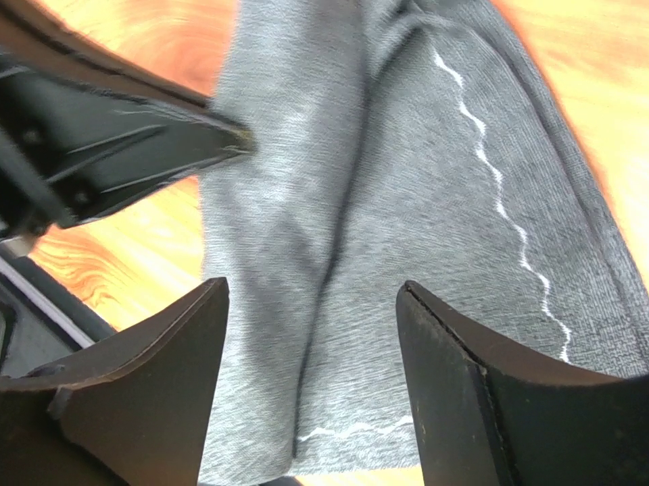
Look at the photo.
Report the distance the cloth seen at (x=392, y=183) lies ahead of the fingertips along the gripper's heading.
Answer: 59 millimetres
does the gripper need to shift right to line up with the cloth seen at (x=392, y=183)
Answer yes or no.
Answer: Yes
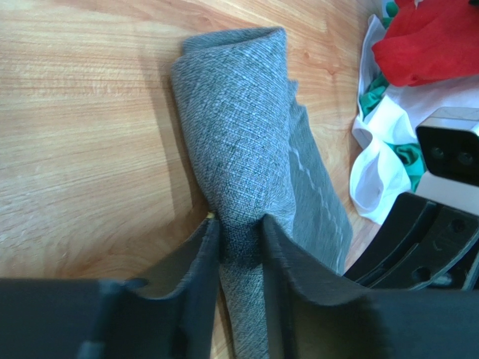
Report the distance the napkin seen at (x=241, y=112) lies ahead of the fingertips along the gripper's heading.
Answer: 28 millimetres
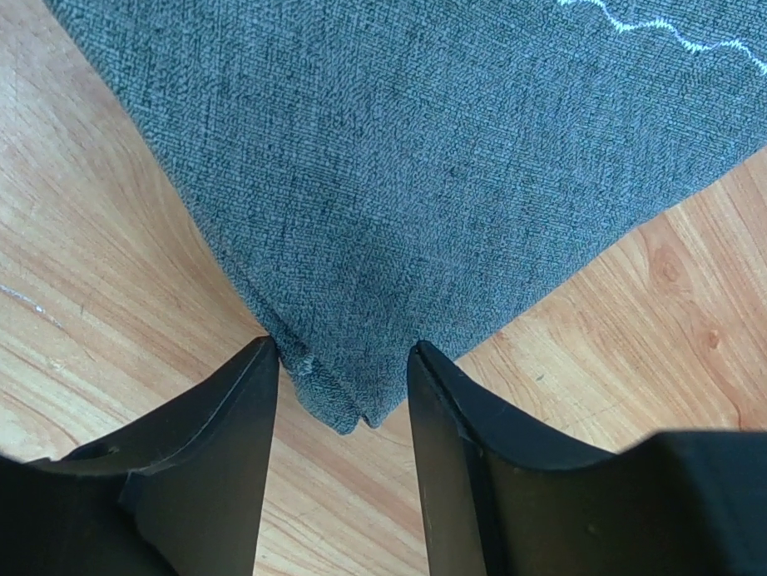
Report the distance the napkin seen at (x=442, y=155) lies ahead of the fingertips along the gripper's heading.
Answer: 45 millimetres
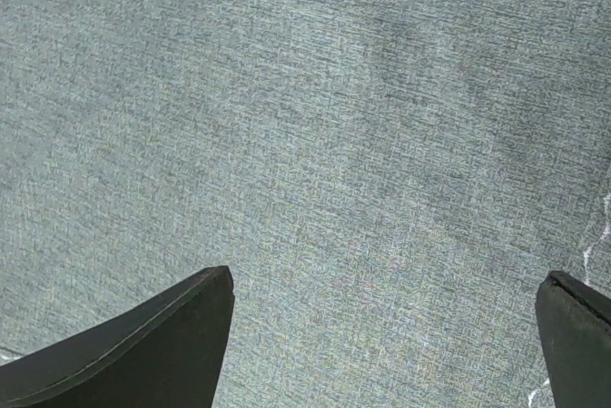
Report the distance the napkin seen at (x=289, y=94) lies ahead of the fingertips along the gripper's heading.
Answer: 137 millimetres
